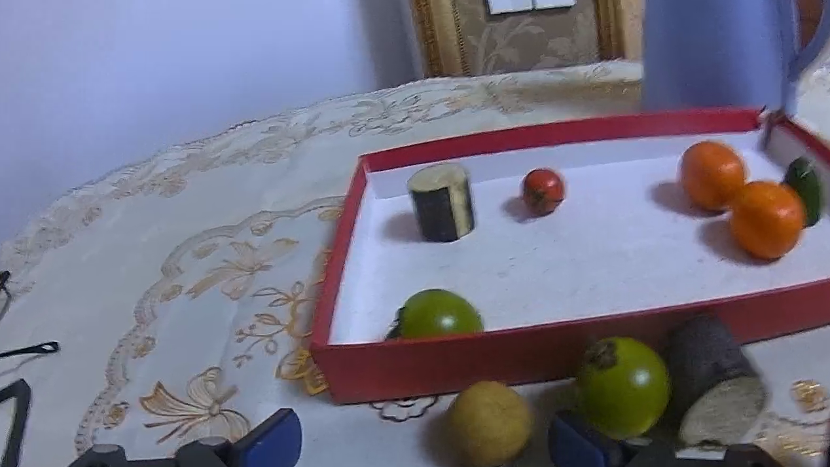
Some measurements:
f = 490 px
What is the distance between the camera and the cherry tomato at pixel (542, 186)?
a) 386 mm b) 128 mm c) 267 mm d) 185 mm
c
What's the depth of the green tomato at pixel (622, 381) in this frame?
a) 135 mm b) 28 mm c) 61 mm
a
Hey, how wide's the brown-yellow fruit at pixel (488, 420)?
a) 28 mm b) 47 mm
a
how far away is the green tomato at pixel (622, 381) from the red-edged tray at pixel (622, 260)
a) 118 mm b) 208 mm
a
